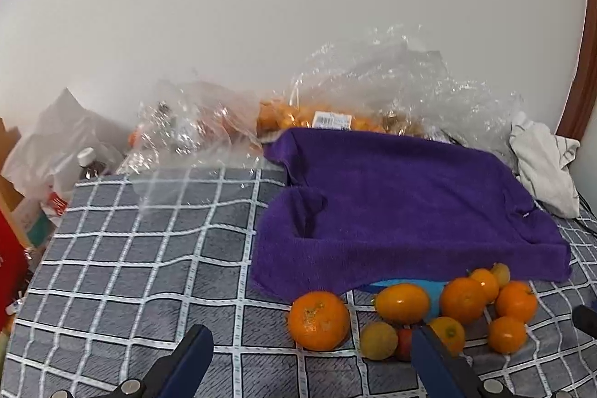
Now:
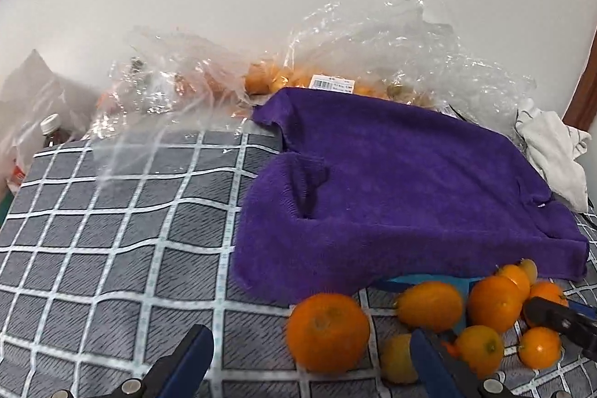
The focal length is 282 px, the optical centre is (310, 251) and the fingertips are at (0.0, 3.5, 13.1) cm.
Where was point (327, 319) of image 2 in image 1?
[316, 309]
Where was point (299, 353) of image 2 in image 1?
[297, 336]
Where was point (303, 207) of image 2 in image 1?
[304, 229]
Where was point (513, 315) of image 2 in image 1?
[475, 308]
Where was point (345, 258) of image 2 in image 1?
[337, 268]
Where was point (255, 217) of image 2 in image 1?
[267, 238]
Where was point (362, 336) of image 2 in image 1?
[343, 322]
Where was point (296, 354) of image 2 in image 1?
[295, 337]
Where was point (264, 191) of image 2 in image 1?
[273, 218]
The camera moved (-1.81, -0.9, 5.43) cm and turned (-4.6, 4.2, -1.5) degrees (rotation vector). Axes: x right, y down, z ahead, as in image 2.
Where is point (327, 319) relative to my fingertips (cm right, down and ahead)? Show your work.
Match in image 1: (316, 309)
Lens distortion: small
With the camera's turn undone = (316, 309) rotated by (4.6, -4.2, 1.5) degrees = (294, 286)
Disparity in x = 294 - 327 = -33 px
Pixels from centre = 294 - 310 = -16 px
Depth = (focal length * move right - pixels from centre * move ahead) / disparity = (282 * (-1.81) - (-16) * 5.43) / (-33) = (-510.42 - (-86.88)) / (-33) = -423.54 / (-33) = 12.8 cm
Right of the camera = (x - centre x) * depth / focal length = (327 - 310) * 12.8 / 282 = 0.8 cm
Down from the camera = (y - centre y) * depth / focal length = (319 - 251) * 12.8 / 282 = 3.1 cm
Offset = (right, down, depth) - fingertips = (0.8, 3.1, 12.8) - (0.0, 3.5, 13.1) = (0.8, -0.4, -0.3) cm
If I closed now, would that point be between the fingertips? yes
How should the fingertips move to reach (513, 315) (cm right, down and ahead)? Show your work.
Match in image 1: (475, 308)
Lens distortion: too large to triangulate
Depth ~ 14.6 cm
Right of the camera ~ 13.2 cm
Down from the camera ~ 4.1 cm
Offset = (right, down, depth) - fingertips = (13.2, 4.1, 14.6) - (0.0, 3.5, 13.1) = (13.2, 0.6, 1.5) cm
If I closed now, would that point be between the fingertips? no
